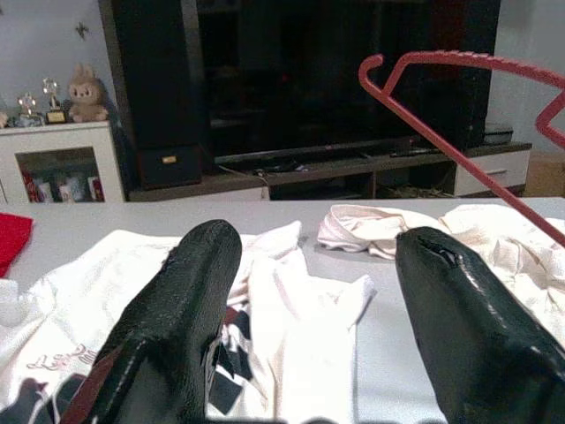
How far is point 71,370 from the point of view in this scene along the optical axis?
293 millimetres

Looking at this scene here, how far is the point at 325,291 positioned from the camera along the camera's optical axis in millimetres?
393

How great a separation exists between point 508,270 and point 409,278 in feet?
1.265

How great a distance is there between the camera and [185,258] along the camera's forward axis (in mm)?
79

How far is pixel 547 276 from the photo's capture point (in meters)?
0.383

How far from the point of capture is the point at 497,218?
58.0 cm

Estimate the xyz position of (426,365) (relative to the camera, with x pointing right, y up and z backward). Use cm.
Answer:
(3.2, -3.5, -8.3)

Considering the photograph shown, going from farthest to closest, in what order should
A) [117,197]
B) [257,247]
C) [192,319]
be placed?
[117,197]
[257,247]
[192,319]

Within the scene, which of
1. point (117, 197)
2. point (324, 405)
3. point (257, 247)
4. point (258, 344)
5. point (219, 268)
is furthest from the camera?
point (117, 197)

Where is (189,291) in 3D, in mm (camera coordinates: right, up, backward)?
(-18, -15, -68)

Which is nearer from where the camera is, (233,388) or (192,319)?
(192,319)

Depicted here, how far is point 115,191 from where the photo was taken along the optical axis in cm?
136.6

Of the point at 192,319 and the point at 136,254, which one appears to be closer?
the point at 192,319

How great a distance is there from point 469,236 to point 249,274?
0.297 metres

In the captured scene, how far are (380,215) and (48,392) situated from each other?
45.1 centimetres

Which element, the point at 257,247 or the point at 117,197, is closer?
the point at 257,247

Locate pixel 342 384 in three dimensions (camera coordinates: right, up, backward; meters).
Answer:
(0.040, -0.125, -0.260)

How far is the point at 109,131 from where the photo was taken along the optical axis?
1286 millimetres

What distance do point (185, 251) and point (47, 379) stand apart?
291mm

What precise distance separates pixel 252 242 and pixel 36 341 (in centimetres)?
28.0

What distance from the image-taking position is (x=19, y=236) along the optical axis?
649 millimetres

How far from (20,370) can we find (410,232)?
35.1 cm

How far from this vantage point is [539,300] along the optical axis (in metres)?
0.344
